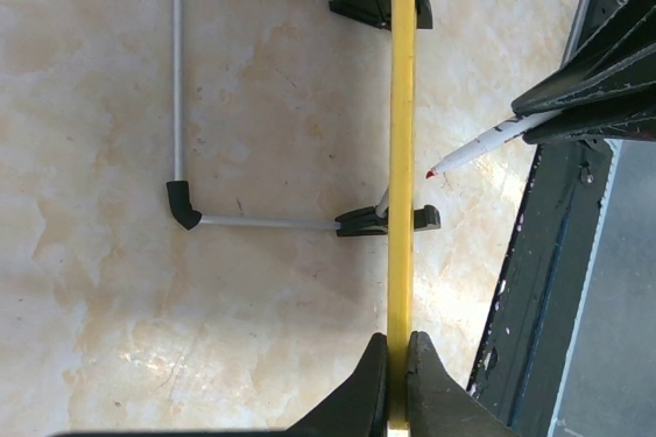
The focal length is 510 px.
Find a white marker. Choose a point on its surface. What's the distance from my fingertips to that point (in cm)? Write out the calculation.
Where the fingertips would meet: at (401, 345), depth ≈ 14.9 cm
White marker: at (510, 128), depth ≈ 25.0 cm
Forward = object depth - fingertip depth = 25.0 - 14.9 = 10.1 cm
Right of the fingertips ≈ 5.5 cm
Down from the fingertips ≈ -9.5 cm
Straight-line distance = sqrt(forward^2 + right^2 + down^2) = sqrt(10.1^2 + 5.5^2 + (-9.5)^2) = 14.9 cm
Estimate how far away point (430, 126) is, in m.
0.388
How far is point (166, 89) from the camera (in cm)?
26.3
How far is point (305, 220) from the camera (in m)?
0.316
